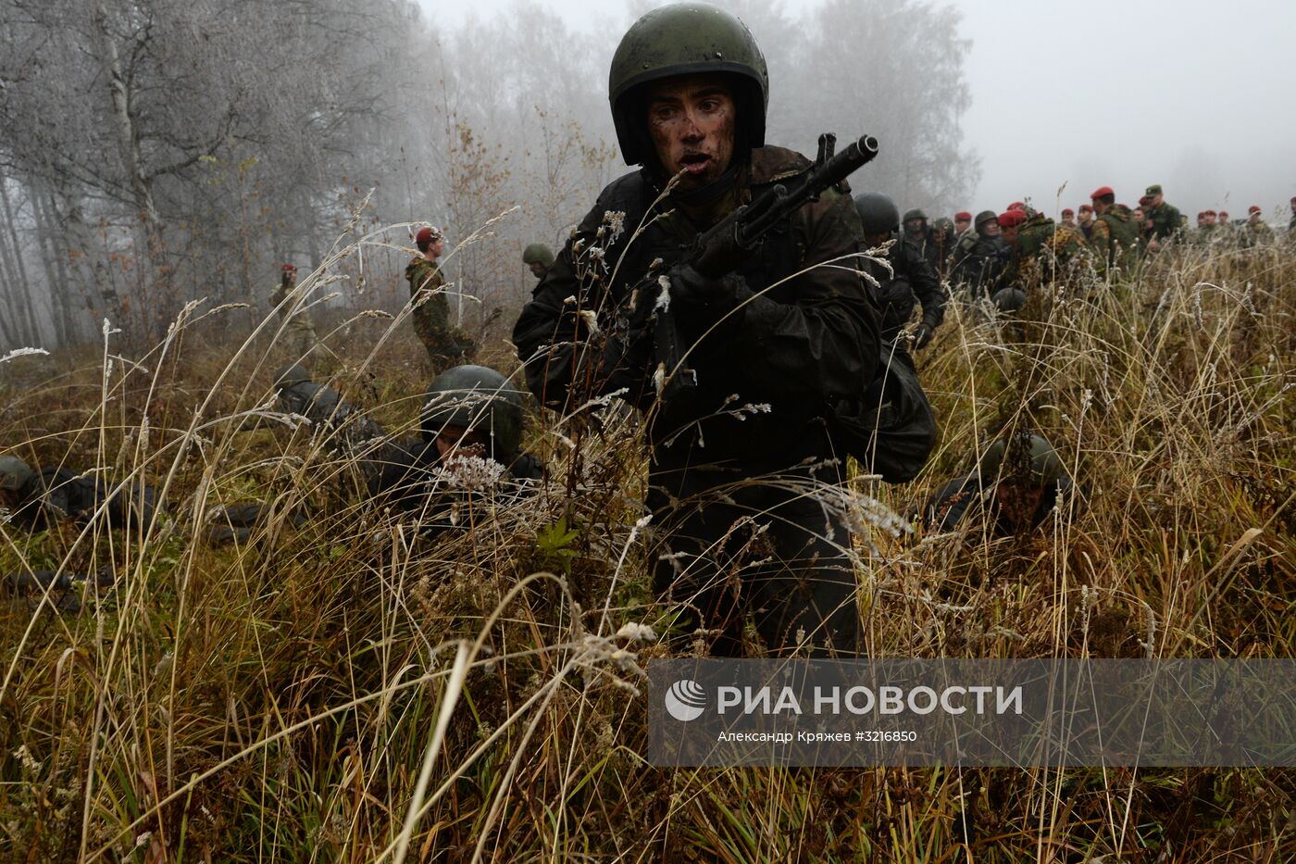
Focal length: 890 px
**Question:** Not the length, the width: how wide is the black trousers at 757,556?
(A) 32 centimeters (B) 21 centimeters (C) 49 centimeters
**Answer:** (C)

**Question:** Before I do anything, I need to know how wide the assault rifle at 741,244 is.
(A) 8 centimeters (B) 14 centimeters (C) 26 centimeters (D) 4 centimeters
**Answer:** (A)

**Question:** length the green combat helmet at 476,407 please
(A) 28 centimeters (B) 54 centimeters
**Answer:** (A)

